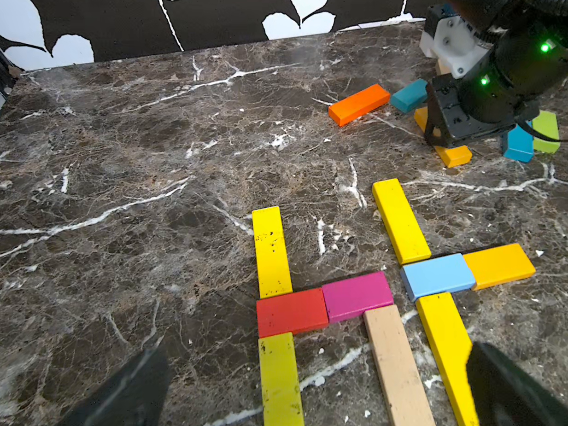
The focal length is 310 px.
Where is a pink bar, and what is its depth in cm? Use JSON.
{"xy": [359, 294], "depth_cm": 27.7}
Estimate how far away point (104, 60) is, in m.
0.559
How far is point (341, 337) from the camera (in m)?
0.270
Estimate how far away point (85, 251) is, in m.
0.321
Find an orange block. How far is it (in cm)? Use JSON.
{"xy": [362, 102], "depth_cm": 43.5}
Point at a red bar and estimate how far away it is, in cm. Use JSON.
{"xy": [294, 312], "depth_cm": 26.8}
